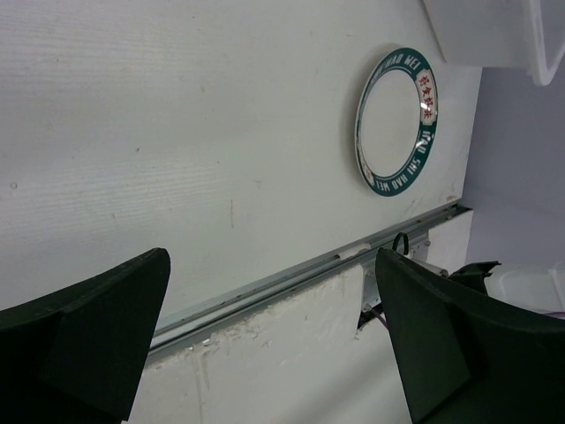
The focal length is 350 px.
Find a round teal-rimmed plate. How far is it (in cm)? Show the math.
Location: (397, 112)
Endpoints: (384, 195), (408, 48)
Apparent size = sqrt((408 - 384)^2 + (195 - 48)^2) = 149 px
True size: about 19.8 cm
Depth = focal length * true size / apparent size = 350 * 19.8 / 149 = 46.5 cm
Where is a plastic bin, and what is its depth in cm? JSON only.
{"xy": [479, 33], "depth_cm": 45.5}
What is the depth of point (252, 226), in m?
0.37
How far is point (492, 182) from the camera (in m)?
0.73
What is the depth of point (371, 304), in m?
0.57
